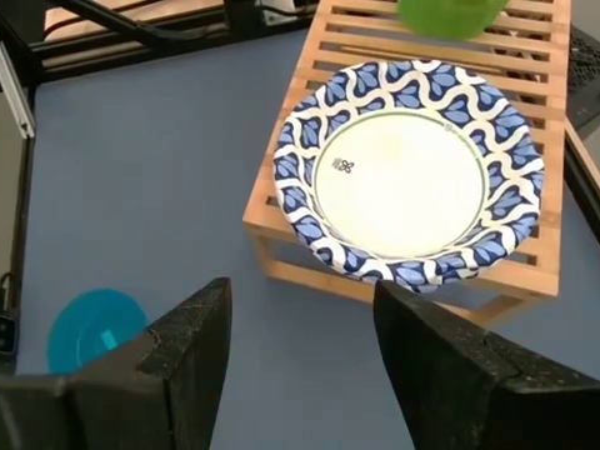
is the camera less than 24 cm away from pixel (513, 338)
No.
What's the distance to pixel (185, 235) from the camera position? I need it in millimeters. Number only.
537
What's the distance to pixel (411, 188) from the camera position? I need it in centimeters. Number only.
32.7
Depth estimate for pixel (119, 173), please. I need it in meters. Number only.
0.582
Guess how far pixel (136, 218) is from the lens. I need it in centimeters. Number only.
55.0
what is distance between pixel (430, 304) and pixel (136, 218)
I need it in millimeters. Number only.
527
